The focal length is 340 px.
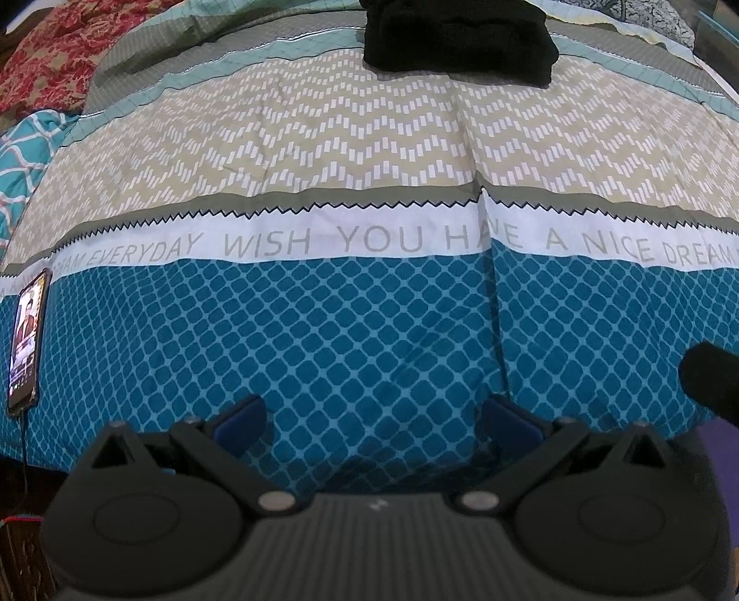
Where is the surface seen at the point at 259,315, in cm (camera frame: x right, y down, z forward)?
(-7.0, -0.1, 19.3)

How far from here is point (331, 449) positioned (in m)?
0.154

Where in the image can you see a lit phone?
(27, 340)

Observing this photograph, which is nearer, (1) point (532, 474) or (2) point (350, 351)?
(1) point (532, 474)

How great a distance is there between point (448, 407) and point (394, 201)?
14.2 centimetres

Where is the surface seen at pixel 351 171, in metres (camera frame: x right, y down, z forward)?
(-0.021, -0.109, 0.242)

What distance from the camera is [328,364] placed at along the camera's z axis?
0.176 m

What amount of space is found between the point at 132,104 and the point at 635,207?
693 millimetres

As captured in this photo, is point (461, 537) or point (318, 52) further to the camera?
point (318, 52)

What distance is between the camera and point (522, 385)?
156 mm

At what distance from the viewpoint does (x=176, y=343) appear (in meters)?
0.183

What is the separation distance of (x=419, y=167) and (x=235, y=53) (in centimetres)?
41.5

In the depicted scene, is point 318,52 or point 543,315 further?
point 318,52

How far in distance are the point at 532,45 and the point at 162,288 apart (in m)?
0.422

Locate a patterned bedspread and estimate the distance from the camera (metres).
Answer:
(360, 241), 0.215 metres

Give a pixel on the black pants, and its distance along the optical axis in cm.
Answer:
[457, 36], 25.4 cm

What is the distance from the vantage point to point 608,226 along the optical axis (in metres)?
0.198

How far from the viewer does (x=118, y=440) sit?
72 millimetres

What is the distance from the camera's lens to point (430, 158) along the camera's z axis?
244 millimetres

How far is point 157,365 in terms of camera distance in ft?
0.576
